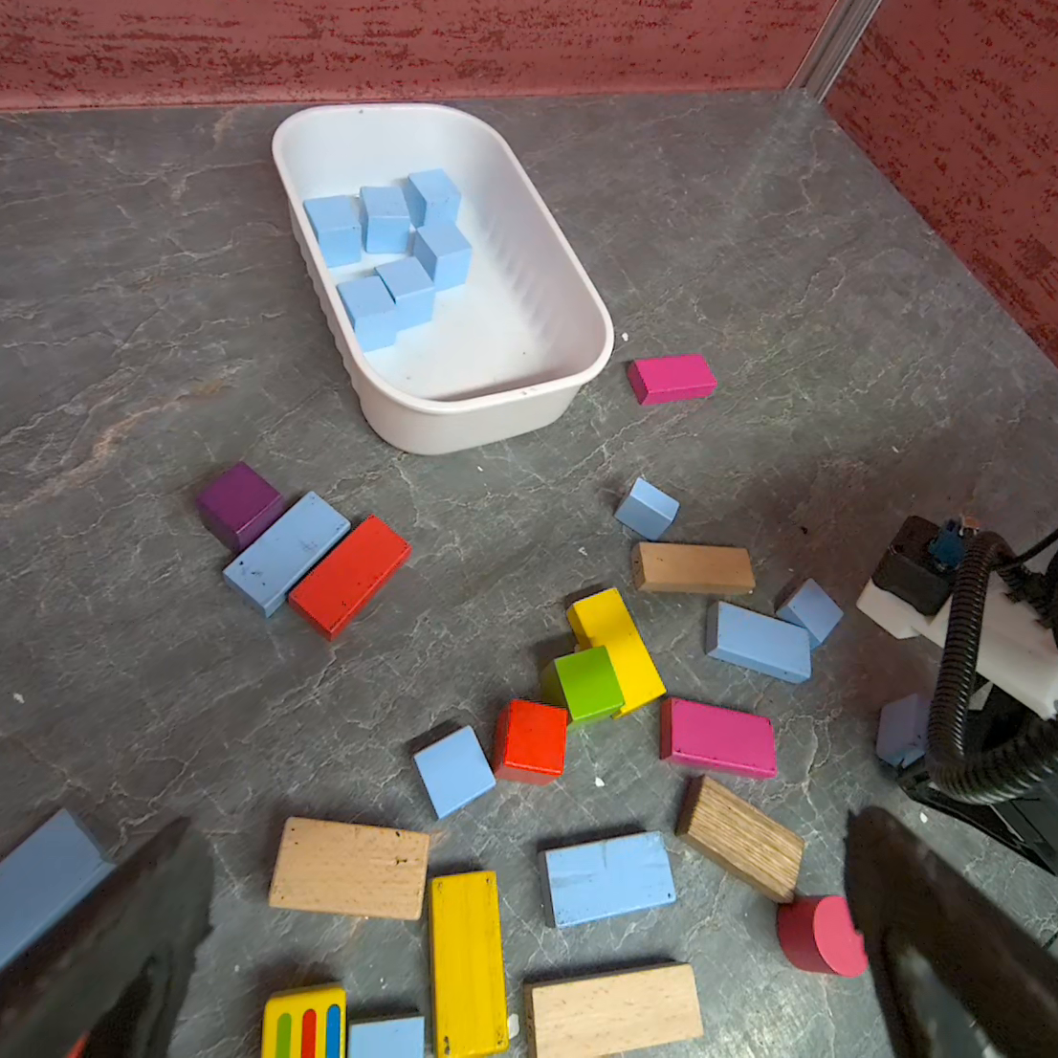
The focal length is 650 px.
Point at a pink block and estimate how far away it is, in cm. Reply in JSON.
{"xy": [711, 737], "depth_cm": 34.3}
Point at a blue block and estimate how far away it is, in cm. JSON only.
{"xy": [41, 880], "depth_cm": 24.5}
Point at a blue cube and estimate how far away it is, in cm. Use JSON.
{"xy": [443, 251], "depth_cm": 44.6}
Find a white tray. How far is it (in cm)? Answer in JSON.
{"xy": [481, 374], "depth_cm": 44.1}
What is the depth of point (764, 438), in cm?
48.5
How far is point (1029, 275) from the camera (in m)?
0.679
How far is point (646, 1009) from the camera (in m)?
0.276
